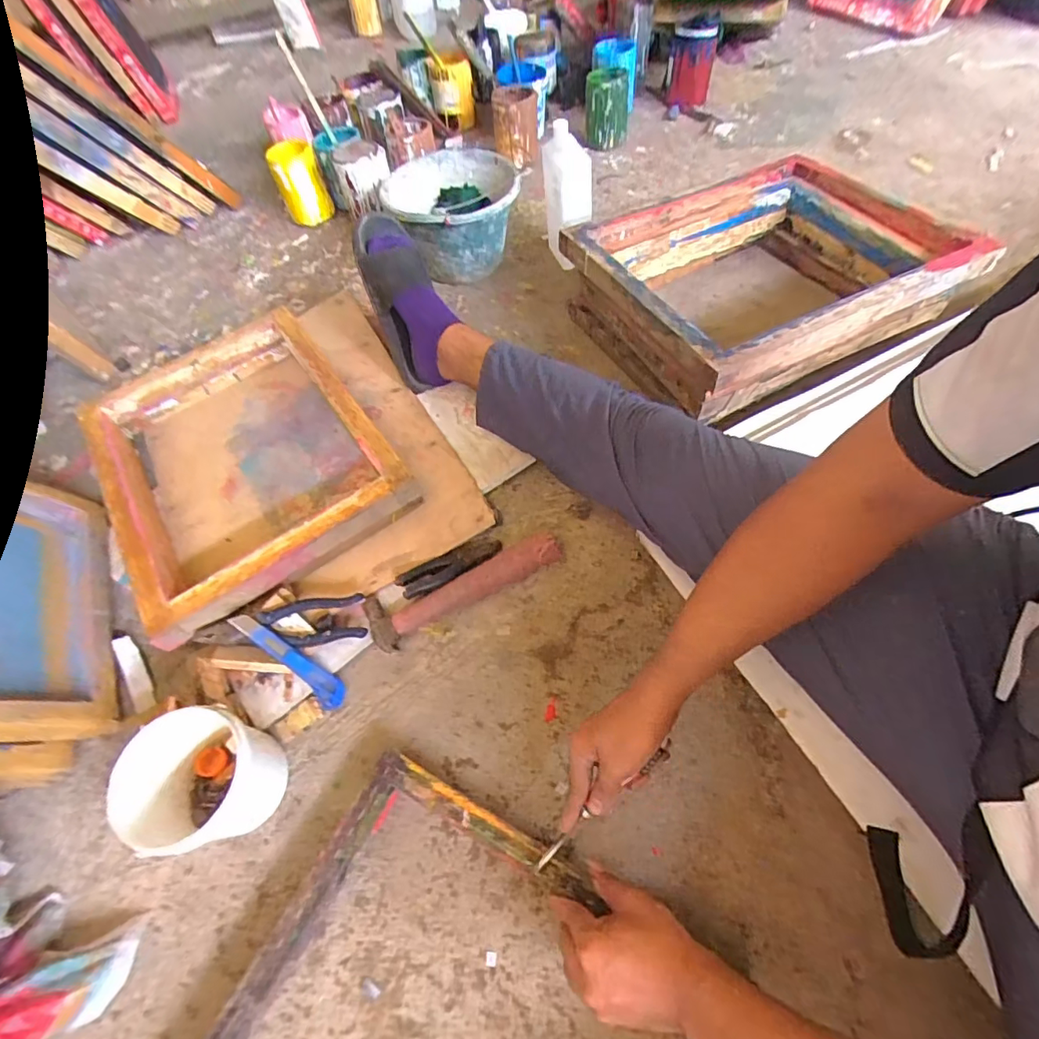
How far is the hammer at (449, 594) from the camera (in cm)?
68.0
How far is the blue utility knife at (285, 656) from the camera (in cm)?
63.0
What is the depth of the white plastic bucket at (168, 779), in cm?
53.9
